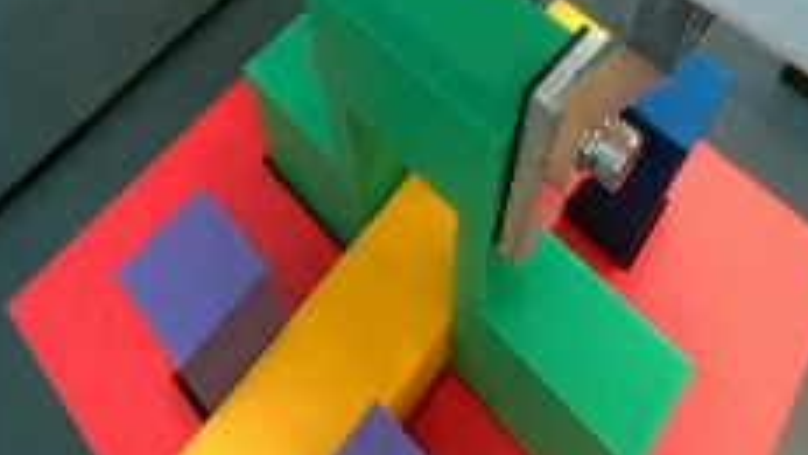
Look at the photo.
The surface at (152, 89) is 0.0 centimeters above the table.
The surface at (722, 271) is 5.3 centimeters above the table.
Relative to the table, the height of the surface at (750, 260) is 5.3 centimeters.
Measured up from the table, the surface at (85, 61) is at 2.1 centimeters.
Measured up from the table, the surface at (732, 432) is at 5.3 centimeters.
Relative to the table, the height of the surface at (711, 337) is 5.3 centimeters.
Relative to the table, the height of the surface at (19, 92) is 2.7 centimeters.
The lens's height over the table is 23.7 centimeters.
